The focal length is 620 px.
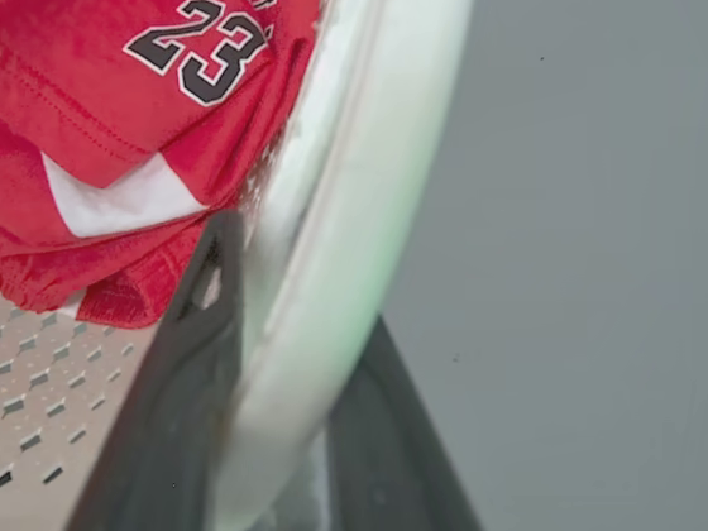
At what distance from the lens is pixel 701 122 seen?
1.569ft

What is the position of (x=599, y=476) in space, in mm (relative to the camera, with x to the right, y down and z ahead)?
(175, 150, 500)

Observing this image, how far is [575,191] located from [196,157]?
337 mm

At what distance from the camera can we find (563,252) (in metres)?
0.476

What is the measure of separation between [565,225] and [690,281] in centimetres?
10.1

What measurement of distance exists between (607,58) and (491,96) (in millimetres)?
88

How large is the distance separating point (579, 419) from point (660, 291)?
10.9 centimetres

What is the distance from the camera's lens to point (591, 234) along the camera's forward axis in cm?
47.7

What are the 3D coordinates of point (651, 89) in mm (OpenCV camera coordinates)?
(212, -128, 470)

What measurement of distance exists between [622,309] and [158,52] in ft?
1.302

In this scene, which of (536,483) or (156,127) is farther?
(536,483)

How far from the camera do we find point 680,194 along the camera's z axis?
48.2 cm

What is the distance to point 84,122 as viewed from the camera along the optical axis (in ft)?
0.644

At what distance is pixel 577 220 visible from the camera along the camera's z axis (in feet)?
1.556

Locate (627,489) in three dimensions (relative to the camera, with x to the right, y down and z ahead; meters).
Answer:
(0.195, 0.161, 0.504)

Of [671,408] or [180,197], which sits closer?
[180,197]

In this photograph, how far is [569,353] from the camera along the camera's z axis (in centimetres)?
48.6

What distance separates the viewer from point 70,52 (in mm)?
196

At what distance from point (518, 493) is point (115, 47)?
0.424 meters

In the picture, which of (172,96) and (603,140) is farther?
(603,140)

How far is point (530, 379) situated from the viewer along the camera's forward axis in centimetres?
48.4
